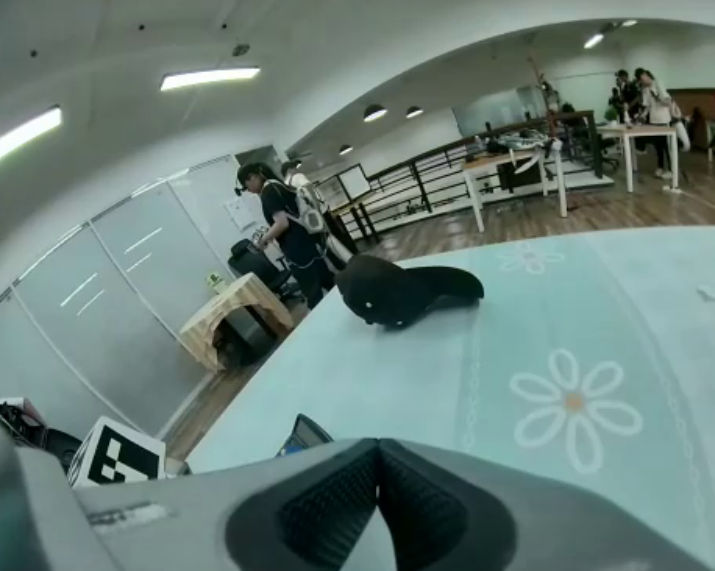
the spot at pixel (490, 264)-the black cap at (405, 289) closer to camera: black cap at (405, 289)
